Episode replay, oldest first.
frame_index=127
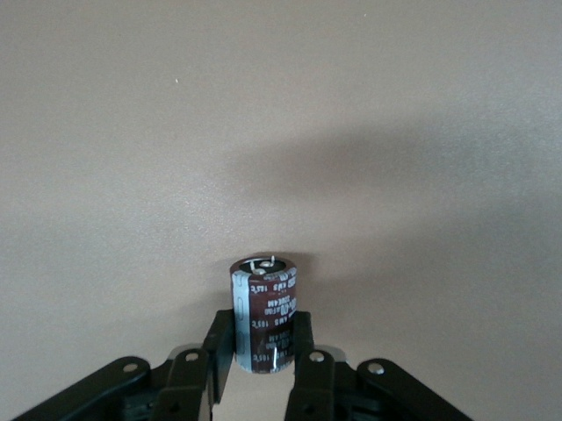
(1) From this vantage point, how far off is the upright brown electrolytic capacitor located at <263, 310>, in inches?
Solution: Estimated at 5.7 inches.
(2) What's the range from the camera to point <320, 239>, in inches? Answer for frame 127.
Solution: Approximately 6.9 inches.
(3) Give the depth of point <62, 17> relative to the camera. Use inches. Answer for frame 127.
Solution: I'd estimate 6.9 inches.
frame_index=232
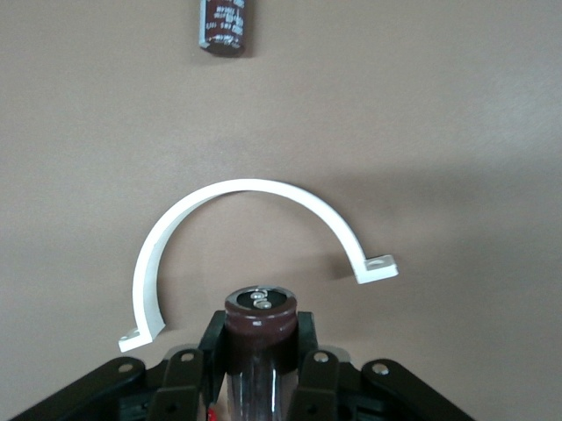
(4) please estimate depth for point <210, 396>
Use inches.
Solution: 4.9 inches.
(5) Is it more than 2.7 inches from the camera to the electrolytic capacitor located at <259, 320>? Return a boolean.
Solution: True
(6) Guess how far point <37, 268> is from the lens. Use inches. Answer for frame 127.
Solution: It's about 7.4 inches away.
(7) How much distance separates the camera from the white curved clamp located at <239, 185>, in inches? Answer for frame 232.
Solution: The white curved clamp located at <239, 185> sits about 8.6 inches away.
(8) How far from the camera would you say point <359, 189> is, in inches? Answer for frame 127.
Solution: Close to 6.8 inches.
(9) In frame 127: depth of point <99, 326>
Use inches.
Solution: 7.4 inches.
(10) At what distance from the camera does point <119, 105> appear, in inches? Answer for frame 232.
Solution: 9.5 inches from the camera.
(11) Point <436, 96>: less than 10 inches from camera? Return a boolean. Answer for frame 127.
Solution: True
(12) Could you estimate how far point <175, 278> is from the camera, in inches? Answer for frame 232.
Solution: I'd estimate 9.9 inches.
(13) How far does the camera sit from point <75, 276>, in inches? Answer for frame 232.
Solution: About 10.1 inches.
